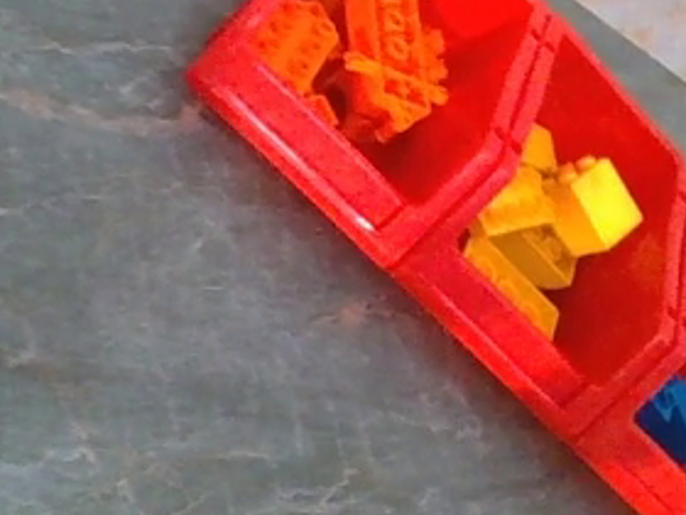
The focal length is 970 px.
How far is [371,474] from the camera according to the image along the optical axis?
403 millimetres

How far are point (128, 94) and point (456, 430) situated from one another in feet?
0.69

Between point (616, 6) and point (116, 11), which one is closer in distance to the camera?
point (116, 11)

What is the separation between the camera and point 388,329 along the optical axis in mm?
444

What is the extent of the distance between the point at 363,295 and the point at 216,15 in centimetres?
14.9

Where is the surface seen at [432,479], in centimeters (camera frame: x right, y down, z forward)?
(3.8, 9.5, 42.5)

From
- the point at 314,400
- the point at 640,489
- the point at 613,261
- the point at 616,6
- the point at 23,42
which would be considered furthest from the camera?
the point at 616,6

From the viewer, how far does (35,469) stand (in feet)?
1.01

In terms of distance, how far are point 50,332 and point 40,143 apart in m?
0.07

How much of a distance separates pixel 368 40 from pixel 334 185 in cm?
8.5

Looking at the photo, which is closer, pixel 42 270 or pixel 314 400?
pixel 42 270

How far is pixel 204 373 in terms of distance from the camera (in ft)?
1.20

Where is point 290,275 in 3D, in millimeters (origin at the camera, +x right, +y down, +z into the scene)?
(-23, 8, 416)

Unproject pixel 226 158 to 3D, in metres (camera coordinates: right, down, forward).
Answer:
(-0.051, -0.044, 0.418)

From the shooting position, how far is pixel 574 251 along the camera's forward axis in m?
0.51

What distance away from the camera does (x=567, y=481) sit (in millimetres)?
485

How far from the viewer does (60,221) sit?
34.8 cm

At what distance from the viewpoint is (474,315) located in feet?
1.41

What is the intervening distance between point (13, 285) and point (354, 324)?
15.9cm

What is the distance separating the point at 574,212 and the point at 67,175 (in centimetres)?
26.2

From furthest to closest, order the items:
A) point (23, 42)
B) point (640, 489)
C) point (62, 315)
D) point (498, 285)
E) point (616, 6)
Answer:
point (616, 6), point (640, 489), point (498, 285), point (23, 42), point (62, 315)

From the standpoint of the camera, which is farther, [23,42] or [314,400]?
[314,400]

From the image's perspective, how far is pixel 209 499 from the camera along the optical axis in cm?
34.6
